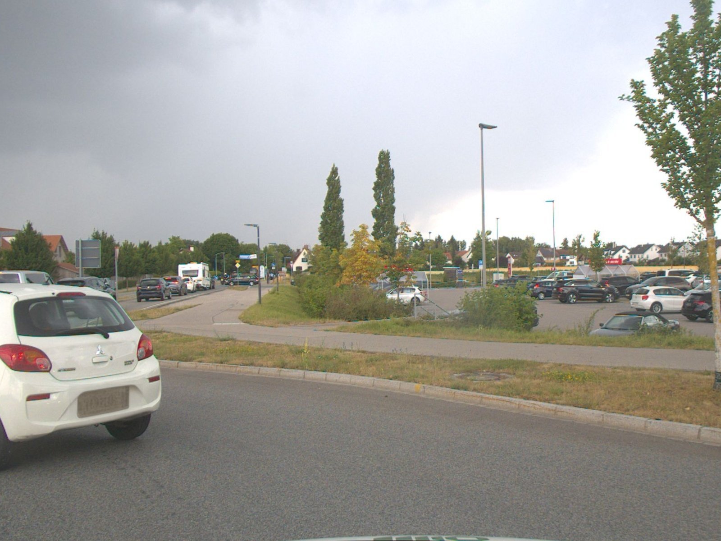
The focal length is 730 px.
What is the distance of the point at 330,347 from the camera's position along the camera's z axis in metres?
15.3

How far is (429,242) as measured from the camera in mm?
30002

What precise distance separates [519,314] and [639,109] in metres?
14.3

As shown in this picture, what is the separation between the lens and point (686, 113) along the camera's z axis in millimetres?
8838

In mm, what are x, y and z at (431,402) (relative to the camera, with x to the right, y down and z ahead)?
(897, 1582, 9153)

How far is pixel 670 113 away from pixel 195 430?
707 cm

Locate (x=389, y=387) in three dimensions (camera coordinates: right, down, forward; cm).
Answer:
(42, 160, 1040)

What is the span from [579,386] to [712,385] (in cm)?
164

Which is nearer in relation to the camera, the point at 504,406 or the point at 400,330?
the point at 504,406

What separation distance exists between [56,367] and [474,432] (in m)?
3.90

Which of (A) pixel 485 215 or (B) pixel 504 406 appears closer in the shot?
(B) pixel 504 406

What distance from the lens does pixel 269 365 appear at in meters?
12.7

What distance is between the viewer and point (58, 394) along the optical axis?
5764mm

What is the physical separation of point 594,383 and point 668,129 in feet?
11.0

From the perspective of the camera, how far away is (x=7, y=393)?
19.0ft

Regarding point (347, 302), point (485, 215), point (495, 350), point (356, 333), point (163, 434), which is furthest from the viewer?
point (485, 215)

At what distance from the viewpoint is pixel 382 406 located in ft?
29.5

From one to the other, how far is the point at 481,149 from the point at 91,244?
5898 cm

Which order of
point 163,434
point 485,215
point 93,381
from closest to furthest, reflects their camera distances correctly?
point 93,381
point 163,434
point 485,215

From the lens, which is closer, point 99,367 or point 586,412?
point 99,367

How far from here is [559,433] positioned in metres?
7.10

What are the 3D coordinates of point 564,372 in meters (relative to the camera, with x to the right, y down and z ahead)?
(2.99, 1.43, 10.56)

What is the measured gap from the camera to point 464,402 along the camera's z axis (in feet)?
29.7
